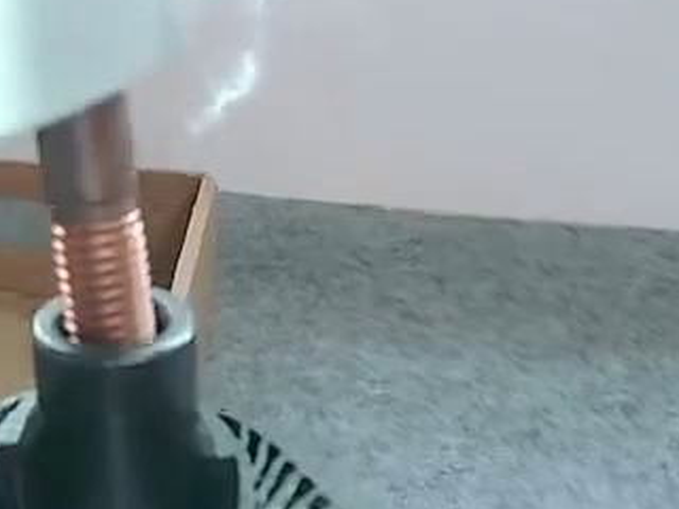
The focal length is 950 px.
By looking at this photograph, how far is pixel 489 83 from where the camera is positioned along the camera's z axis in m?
0.447

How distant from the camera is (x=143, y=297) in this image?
4.04 inches

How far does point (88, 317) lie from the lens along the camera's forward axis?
100 mm

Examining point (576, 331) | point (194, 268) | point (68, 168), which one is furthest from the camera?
point (576, 331)

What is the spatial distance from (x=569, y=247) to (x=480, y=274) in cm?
5.3

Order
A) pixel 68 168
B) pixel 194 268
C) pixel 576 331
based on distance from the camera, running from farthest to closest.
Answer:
pixel 576 331 → pixel 194 268 → pixel 68 168

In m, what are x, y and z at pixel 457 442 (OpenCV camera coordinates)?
(0.041, 0.066, 0.346)

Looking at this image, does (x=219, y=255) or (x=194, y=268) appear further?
(x=219, y=255)

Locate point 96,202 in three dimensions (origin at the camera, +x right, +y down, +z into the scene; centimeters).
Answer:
(-2.5, -0.5, 9.7)

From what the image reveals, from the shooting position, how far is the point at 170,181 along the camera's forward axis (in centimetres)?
36.1

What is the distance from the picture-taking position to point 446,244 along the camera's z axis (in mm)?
456

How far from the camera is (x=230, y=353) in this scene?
14.84 inches

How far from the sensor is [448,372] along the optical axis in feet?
1.240

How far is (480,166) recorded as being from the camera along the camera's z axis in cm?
46.8

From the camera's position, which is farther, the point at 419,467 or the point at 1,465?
the point at 419,467

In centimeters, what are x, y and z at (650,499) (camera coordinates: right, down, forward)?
(10.3, 8.2, 33.4)

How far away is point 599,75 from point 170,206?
8.06 inches

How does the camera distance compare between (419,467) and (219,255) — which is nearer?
(419,467)

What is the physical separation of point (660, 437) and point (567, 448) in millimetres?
36

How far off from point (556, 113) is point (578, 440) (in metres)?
0.165

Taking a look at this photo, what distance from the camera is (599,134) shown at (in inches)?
17.99

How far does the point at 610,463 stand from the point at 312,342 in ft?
0.385
